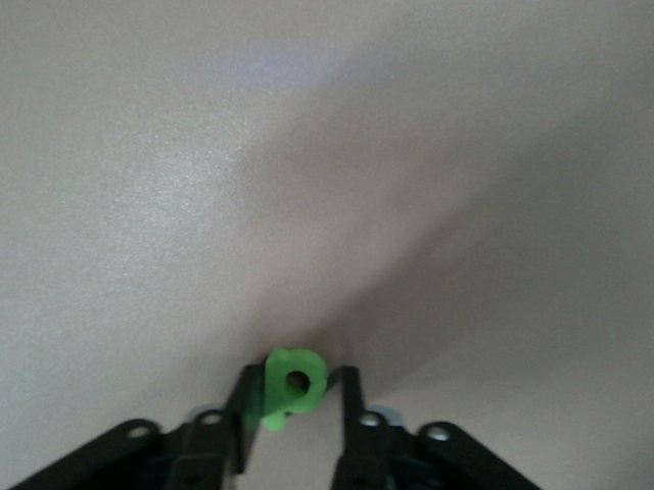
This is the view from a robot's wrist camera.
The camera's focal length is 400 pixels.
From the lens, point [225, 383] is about 0.161 metres away.
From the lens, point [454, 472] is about 0.095 metres away.
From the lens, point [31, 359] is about 0.159 metres away.
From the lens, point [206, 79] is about 0.139 metres away.
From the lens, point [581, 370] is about 0.159 metres away.
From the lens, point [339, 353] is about 0.158 metres away.
